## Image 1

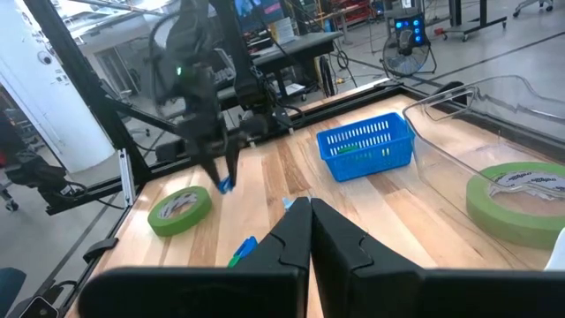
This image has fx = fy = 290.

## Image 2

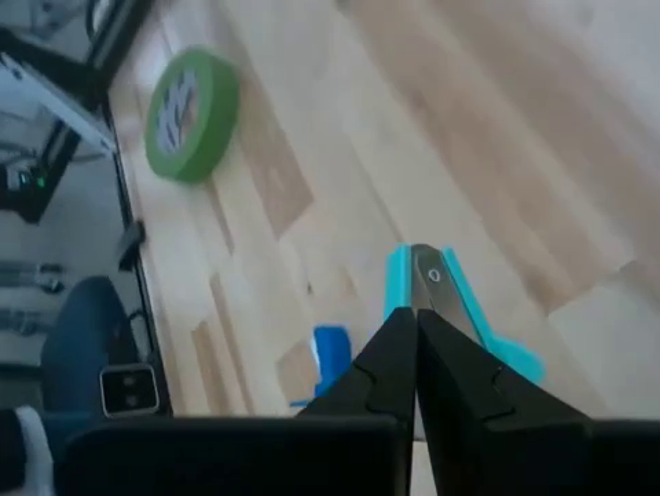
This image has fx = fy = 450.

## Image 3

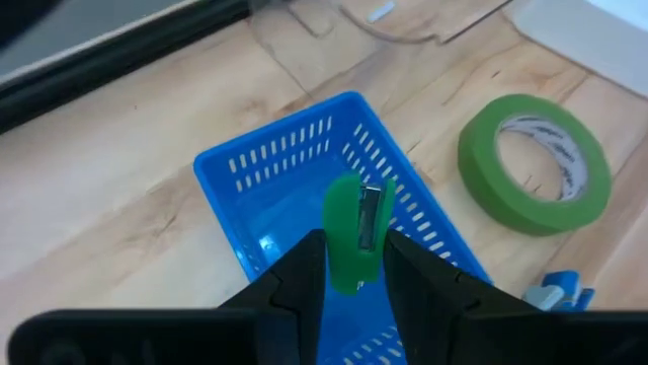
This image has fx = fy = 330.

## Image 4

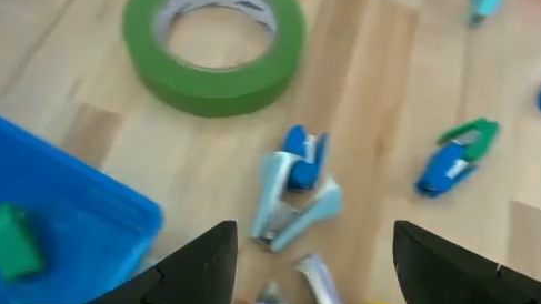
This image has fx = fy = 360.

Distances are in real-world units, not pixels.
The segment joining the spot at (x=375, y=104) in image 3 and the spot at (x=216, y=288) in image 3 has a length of 18.9 centimeters.
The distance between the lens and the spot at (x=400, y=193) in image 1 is 40.4 centimeters.
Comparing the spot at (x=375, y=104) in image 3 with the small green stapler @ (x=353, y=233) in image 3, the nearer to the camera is the small green stapler @ (x=353, y=233) in image 3.
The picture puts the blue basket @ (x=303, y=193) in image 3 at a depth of 23.7 centimeters.
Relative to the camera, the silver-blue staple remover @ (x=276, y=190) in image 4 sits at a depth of 20.5 centimeters.
